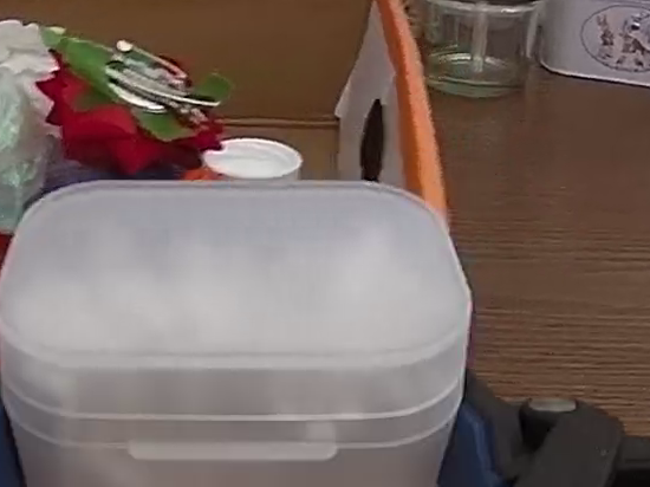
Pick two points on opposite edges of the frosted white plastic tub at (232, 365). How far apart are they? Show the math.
Physical span ~ 5.4 cm
Opposite edges: (1, 395), (463, 388)
Span in the image = sqrt((463 - 1)**2 + (395 - 388)**2) = 462 px
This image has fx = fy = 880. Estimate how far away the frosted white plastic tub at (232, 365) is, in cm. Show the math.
Depth = focal length * physical span / span in the image = 880 * 5.4 / 462 = 10.3 cm
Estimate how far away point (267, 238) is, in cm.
10.7
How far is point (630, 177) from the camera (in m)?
0.370
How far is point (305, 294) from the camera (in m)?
0.101
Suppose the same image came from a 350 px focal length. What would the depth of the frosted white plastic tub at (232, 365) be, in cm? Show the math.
Depth = focal length * physical span / span in the image = 350 * 5.4 / 462 = 4.1 cm
